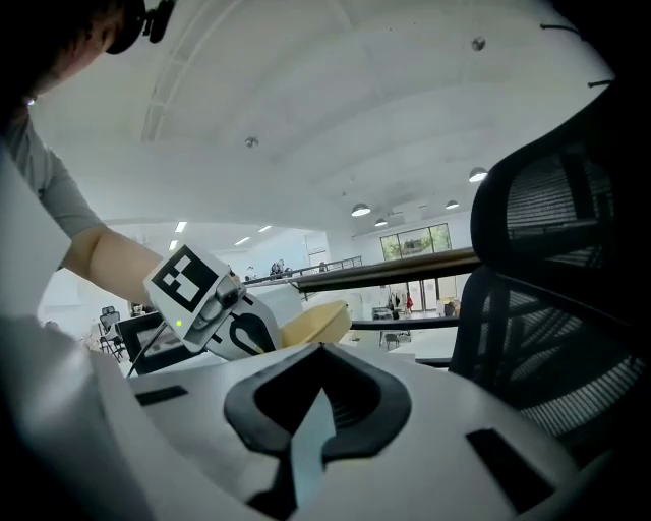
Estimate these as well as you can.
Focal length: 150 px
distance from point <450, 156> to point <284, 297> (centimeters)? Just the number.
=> 536.8
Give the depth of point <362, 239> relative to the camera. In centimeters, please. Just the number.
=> 737.9
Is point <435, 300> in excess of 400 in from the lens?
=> No.
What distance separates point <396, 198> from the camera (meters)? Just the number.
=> 5.491
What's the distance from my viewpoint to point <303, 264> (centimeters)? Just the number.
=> 566.8
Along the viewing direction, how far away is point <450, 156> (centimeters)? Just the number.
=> 300.8
